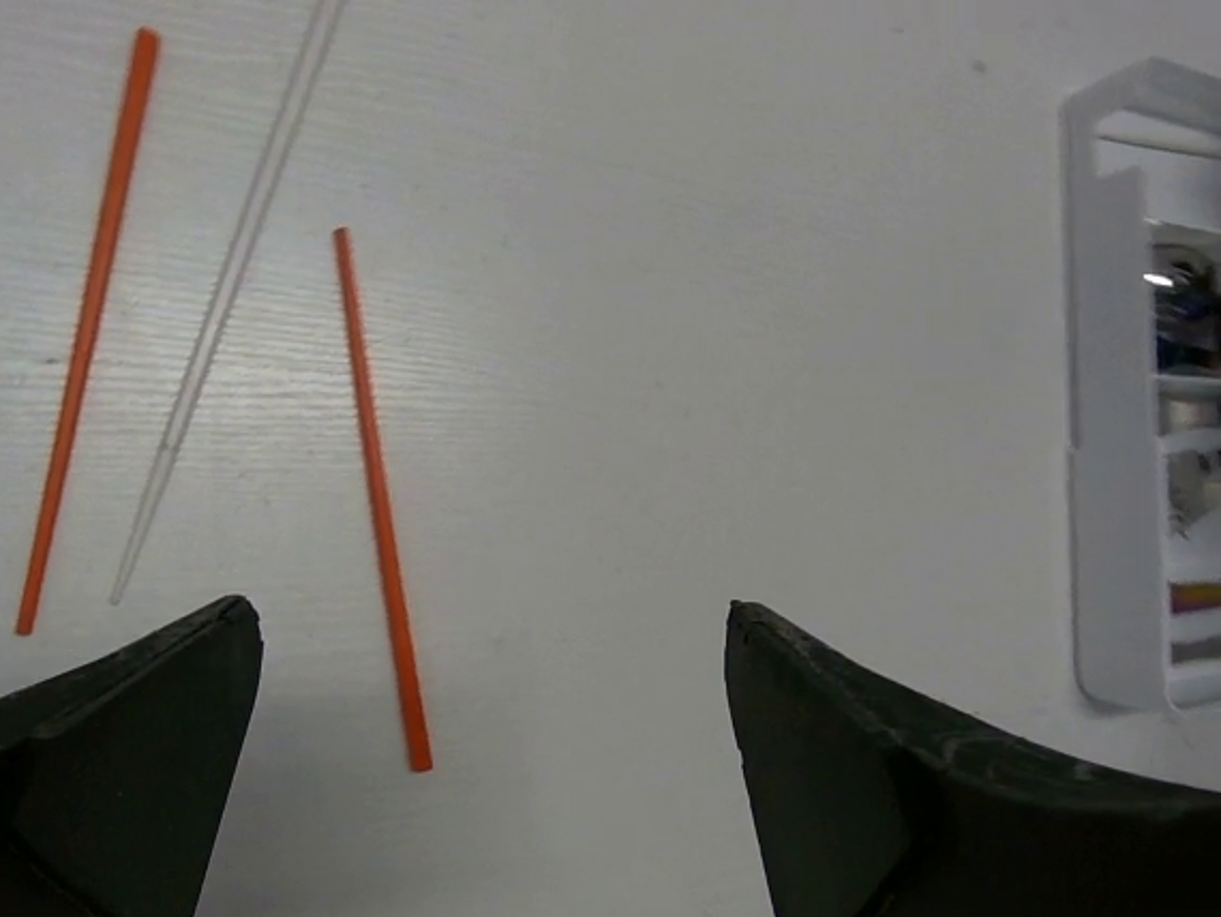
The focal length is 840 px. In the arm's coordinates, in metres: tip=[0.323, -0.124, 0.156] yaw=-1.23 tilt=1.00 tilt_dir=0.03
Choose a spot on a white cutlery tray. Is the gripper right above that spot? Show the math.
White cutlery tray: at (1087, 386)
Spot straight below the gripper: (319, 590)
Offset right in the image: about 0.388 m
Offset up in the image: about 0.102 m
Image right, in the arm's axes = (cos(yaw), sin(yaw)) = (cos(-1.23), sin(-1.23)) = (0.334, -0.942)
Image up, in the arm's axes = (-sin(yaw), cos(yaw)) = (0.942, 0.334)
Move = offset right * image right + offset up * image up = 0.388 * (0.334, -0.942) + 0.102 * (0.942, 0.334) = (0.226, -0.331) m
Target = tip + move = (0.323, -0.124) + (0.226, -0.331) = (0.549, -0.455) m
Distance to move = sqrt(0.226^2 + (-0.331)^2) = 0.401 m
Lined up (within 0.02 m)? 0.401 >= 0.02, so no
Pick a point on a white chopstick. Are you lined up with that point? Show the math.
White chopstick: at (225, 301)
Spot straight below the gripper: (319, 590)
Offset right in the image: about -0.032 m
Offset up in the image: about 0.093 m
Image right, in the arm's axes = (cos(yaw), sin(yaw)) = (cos(-1.23), sin(-1.23)) = (0.334, -0.942)
Image up, in the arm's axes = (-sin(yaw), cos(yaw)) = (0.942, 0.334)
Move = offset right * image right + offset up * image up = -0.032 * (0.334, -0.942) + 0.093 * (0.942, 0.334) = (0.077, 0.061) m
Target = tip + move = (0.323, -0.124) + (0.077, 0.061) = (0.400, -0.063) m
Distance to move = sqrt(0.077^2 + 0.061^2) = 0.098 m
Lined up (within 0.02 m)? 0.098 >= 0.02, so no
